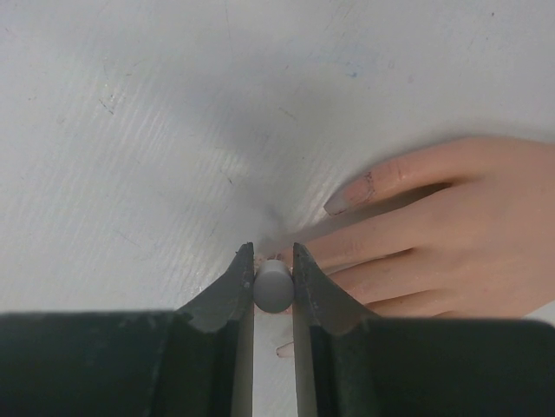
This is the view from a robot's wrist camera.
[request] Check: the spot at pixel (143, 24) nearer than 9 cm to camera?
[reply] nope
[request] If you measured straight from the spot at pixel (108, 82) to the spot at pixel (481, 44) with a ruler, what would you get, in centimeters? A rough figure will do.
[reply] 18 cm
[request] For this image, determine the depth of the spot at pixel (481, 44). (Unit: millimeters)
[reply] 162 mm
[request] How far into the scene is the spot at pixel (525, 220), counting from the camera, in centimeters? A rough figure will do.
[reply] 14 cm
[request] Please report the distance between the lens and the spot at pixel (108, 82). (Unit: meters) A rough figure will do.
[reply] 0.16 m
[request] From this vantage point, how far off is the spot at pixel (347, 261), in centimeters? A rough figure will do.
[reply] 15 cm
